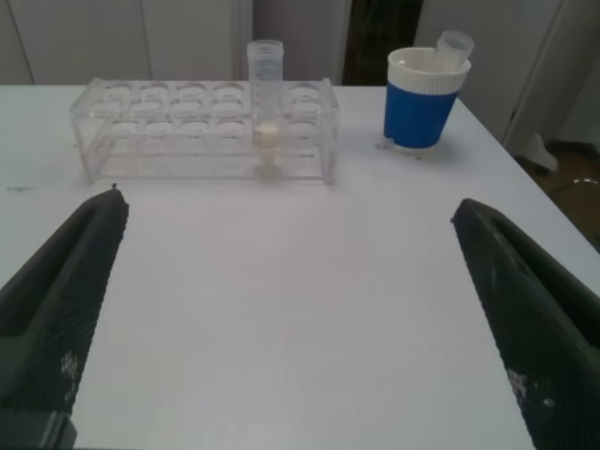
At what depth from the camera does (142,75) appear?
132.9 cm

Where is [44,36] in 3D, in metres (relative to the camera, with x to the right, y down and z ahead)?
(-0.781, -0.578, 1.238)

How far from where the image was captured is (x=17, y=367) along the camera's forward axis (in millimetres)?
65

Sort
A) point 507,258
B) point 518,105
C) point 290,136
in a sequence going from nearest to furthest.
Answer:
point 507,258
point 290,136
point 518,105

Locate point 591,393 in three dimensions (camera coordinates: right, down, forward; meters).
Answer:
(0.048, 0.028, 0.076)

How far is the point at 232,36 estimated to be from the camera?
3.392 feet

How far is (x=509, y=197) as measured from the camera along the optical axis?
1.380 feet

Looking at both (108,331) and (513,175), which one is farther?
(513,175)

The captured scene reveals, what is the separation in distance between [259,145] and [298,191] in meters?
0.06

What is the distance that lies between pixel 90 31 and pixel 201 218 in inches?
46.39

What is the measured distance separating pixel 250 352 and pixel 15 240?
0.22 meters

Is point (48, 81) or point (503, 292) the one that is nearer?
point (503, 292)

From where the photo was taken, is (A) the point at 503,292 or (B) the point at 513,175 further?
(B) the point at 513,175

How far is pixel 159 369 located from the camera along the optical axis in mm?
254

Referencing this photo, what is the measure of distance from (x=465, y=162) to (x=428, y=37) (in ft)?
3.98

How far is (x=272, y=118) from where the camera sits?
0.39 meters

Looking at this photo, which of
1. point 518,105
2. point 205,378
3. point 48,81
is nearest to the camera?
point 205,378

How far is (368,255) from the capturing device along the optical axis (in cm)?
34.6

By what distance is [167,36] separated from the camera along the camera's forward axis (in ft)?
3.92

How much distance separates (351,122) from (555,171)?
61.43 inches

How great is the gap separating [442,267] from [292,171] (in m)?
0.17

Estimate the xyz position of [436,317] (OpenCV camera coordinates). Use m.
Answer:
(0.091, 0.063, 0.302)

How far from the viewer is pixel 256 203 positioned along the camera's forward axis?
38.6cm
